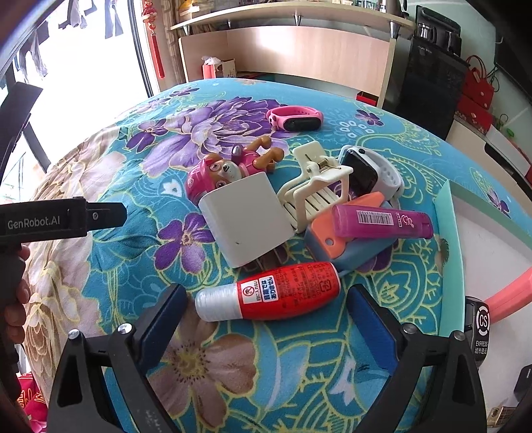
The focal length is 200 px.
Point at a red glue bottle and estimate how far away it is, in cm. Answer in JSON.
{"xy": [283, 295], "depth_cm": 9.4}
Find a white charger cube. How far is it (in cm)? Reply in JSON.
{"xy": [243, 220], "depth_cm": 10.4}
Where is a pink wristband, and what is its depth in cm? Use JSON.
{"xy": [296, 118], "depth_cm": 20.0}
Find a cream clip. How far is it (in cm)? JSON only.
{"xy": [316, 187], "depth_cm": 11.7}
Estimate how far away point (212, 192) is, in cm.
10.0
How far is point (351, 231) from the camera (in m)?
0.105
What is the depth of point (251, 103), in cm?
26.7
